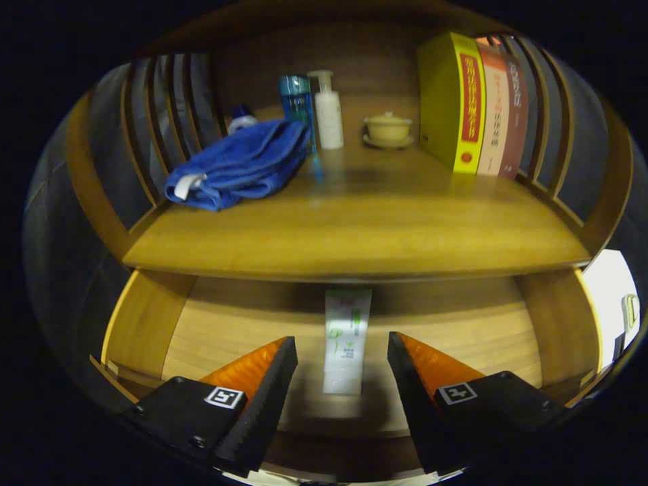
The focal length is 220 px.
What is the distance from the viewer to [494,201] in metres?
0.177

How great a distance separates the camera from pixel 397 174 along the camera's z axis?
0.252m

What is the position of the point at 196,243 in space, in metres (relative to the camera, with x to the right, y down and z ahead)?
(-0.131, 0.000, 0.194)

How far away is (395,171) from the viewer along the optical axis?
10.36 inches

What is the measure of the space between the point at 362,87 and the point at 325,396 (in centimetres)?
58.1

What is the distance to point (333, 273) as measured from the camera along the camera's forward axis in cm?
13.8

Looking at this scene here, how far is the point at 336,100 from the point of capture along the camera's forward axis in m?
0.339

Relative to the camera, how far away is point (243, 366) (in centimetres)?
9.3

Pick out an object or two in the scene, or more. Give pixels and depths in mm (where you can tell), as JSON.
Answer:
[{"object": "wooden drawer", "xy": [478, 337]}, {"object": "white pump bottle", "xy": [328, 111], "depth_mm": 352}, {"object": "saucer", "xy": [389, 144], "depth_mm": 353}, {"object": "folded blue towel", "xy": [241, 165], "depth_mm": 243}, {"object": "countertop", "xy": [363, 229], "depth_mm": 168}, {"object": "blue bottle", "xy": [298, 101], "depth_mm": 322}]

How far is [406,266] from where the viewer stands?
13.2 centimetres

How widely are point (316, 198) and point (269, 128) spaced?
0.158 m

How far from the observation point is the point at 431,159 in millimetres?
300

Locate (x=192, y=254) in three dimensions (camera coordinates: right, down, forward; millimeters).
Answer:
(-127, 12, 180)

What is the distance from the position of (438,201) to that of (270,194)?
0.185m

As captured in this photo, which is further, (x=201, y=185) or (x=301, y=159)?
(x=301, y=159)

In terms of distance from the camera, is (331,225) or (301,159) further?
(301,159)

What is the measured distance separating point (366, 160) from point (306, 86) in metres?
0.216

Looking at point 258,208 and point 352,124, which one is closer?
point 258,208
